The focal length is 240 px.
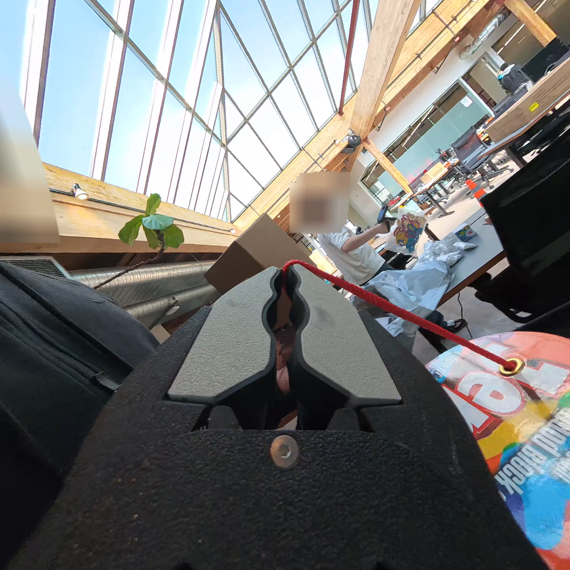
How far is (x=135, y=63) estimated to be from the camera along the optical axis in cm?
347.1

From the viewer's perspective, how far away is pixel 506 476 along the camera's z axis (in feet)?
0.336

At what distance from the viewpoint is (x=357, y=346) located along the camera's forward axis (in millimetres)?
79

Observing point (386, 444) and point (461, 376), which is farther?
point (461, 376)

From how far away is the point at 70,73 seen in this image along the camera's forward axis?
2.789m

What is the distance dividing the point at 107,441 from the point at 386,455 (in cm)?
6.1

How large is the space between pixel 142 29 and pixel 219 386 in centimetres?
535.3

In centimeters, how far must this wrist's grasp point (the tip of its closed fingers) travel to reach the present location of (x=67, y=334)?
23.8

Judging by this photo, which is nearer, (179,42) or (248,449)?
(248,449)

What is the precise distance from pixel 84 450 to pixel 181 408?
2.0 centimetres

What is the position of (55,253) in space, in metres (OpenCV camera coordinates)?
(-2.261, -0.305, 2.352)

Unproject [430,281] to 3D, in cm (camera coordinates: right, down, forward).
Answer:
(70.8, -1.7, 116.7)

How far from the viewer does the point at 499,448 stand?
11.0cm

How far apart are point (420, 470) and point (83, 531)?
0.061m

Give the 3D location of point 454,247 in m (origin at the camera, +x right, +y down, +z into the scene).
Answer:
(0.975, -0.215, 1.372)

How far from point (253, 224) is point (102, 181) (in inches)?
163.35

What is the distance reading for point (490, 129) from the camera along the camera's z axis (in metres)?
2.950

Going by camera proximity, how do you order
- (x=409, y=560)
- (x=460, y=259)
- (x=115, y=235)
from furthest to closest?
(x=115, y=235), (x=460, y=259), (x=409, y=560)

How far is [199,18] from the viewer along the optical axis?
4.366 m

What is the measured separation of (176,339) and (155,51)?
5.536m

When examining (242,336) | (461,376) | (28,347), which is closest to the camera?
(242,336)

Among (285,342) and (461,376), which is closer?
(461,376)

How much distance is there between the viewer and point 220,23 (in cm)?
469.4

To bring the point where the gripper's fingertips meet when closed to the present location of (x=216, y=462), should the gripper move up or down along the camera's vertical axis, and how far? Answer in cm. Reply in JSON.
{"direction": "down", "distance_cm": 4.5}

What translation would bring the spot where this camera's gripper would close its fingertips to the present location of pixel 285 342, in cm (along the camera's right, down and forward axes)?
(0.1, 8.0, 15.0)

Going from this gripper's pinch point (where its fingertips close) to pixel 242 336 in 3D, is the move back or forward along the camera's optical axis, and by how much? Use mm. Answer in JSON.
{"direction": "back", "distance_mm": 62}

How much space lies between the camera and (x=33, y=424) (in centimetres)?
17.4
